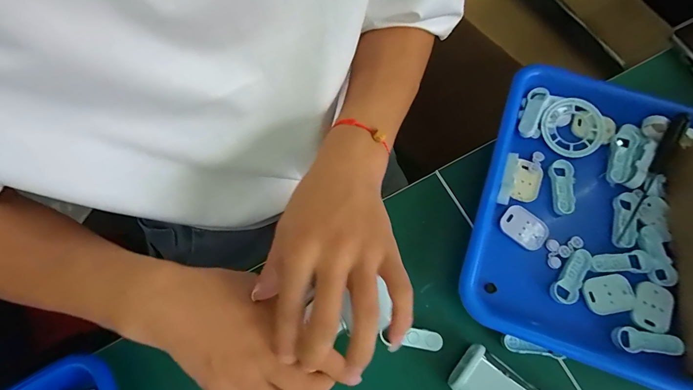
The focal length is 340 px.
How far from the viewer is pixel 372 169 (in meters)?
0.245

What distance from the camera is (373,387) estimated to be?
0.463 meters

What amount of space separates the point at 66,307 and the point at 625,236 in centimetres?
43.8

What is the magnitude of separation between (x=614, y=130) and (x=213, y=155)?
0.371 meters

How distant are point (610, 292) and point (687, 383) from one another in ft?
0.237

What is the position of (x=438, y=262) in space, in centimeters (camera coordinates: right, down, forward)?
(8.6, 6.3, 32.1)

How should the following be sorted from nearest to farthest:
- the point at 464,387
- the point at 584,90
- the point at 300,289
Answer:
the point at 300,289 < the point at 464,387 < the point at 584,90

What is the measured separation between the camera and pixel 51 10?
0.162m

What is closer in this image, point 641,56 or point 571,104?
point 571,104

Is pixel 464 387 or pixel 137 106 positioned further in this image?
pixel 464 387

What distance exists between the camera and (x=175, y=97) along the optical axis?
22.6cm

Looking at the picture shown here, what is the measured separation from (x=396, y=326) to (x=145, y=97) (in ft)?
0.691

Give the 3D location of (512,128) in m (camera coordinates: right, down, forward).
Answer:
(0.158, -0.063, 0.327)

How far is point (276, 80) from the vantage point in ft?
0.830

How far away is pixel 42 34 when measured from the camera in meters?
0.166

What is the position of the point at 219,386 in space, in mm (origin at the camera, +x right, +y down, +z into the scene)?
(-83, 126, 224)

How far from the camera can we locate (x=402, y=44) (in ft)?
0.966

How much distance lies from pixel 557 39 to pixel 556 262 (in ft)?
1.931

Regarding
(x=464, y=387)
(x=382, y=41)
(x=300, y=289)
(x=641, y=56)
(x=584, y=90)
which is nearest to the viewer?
(x=300, y=289)

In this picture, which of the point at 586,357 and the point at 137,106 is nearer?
the point at 137,106

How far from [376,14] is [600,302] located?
0.303m

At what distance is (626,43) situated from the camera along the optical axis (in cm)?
58.6

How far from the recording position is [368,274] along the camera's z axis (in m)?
0.204
